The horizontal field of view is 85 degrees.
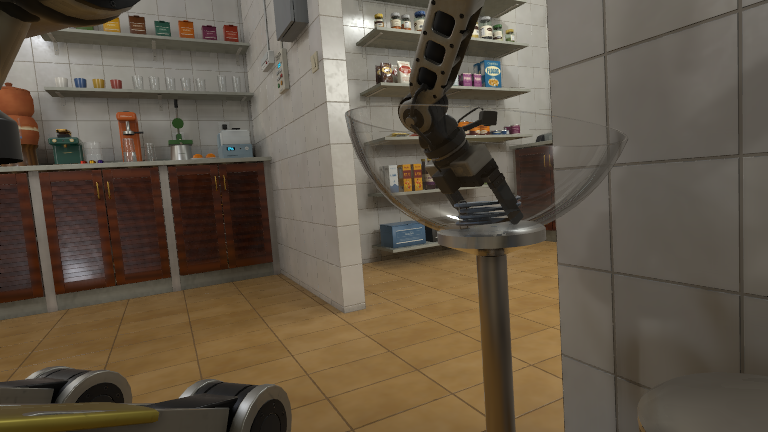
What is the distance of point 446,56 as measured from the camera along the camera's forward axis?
53.7cm

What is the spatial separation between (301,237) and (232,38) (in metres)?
1.80

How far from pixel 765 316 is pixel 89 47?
386.6 cm

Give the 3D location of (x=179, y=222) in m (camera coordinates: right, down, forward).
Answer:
(-1.372, 0.044, 2.835)

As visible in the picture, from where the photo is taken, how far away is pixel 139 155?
301.9cm

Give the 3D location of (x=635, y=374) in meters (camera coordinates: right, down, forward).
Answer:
(0.460, 0.290, 0.772)

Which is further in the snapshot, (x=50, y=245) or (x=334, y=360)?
(x=50, y=245)

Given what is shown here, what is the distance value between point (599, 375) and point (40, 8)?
975 mm

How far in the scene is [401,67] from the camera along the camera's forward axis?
3098 millimetres

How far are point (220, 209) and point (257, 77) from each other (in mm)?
1073

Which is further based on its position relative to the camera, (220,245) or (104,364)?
(220,245)

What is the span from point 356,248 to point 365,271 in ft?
3.21

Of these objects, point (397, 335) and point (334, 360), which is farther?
point (397, 335)

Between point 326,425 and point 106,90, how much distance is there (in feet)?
9.49

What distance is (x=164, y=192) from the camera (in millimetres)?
2807

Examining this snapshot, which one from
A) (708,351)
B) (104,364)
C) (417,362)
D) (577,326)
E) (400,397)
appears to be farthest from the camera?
(104,364)

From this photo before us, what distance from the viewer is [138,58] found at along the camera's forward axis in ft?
10.47

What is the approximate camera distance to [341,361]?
5.014 ft

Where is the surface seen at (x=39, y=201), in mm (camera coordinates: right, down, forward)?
(-2043, -86, 2506)

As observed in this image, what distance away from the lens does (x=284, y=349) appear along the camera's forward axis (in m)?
1.68

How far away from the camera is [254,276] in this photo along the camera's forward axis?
3107mm

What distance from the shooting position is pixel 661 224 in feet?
2.31

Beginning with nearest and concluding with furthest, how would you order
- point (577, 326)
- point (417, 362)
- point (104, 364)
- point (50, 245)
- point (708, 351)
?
point (708, 351) → point (577, 326) → point (417, 362) → point (104, 364) → point (50, 245)
